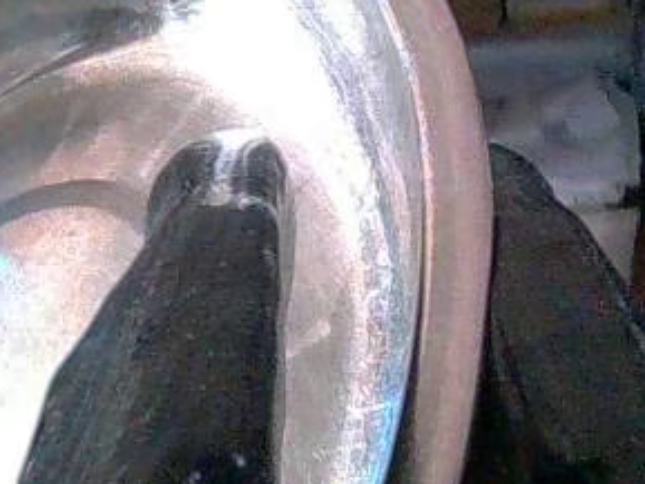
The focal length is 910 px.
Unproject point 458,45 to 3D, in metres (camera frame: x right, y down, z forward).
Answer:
(0.014, -0.020, 0.091)

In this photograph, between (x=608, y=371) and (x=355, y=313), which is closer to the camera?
(x=608, y=371)

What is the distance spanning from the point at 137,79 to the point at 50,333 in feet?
0.15

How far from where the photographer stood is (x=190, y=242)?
7.7 cm

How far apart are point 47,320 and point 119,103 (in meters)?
0.04

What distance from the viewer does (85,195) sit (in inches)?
6.35

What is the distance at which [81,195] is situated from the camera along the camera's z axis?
0.531ft

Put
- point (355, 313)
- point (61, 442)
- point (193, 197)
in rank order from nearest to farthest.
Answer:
point (61, 442) < point (193, 197) < point (355, 313)

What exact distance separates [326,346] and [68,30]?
3.43 inches

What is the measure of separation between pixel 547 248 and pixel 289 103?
0.220ft

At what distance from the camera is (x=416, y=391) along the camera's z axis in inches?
2.68

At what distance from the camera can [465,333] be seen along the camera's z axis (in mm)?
69

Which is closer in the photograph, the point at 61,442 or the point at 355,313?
the point at 61,442

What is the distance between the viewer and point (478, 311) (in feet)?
0.23

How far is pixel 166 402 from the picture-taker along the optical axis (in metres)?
0.06

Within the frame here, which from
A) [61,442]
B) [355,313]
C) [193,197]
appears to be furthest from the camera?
[355,313]

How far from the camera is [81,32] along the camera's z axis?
164 mm

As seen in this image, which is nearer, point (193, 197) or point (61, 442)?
point (61, 442)

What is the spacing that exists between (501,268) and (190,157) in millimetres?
39

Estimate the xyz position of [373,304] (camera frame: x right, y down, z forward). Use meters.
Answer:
(0.006, 0.007, 0.112)

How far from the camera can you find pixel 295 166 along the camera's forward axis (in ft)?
0.43

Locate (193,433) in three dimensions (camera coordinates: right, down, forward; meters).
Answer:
(-0.009, 0.013, 0.062)

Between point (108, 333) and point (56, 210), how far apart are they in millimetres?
99
